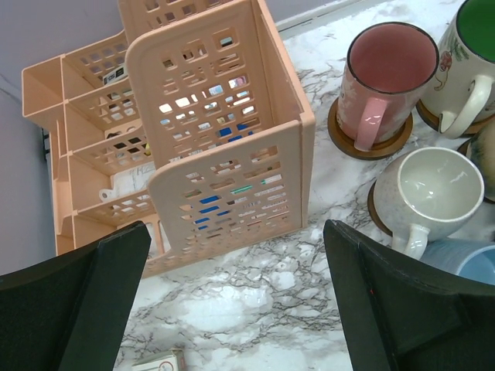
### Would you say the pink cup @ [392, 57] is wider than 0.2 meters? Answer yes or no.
No

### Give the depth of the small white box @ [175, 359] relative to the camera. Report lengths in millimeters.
337 millimeters

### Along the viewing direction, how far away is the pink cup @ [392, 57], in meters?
0.327 meters

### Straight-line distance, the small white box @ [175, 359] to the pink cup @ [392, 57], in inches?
16.2 inches

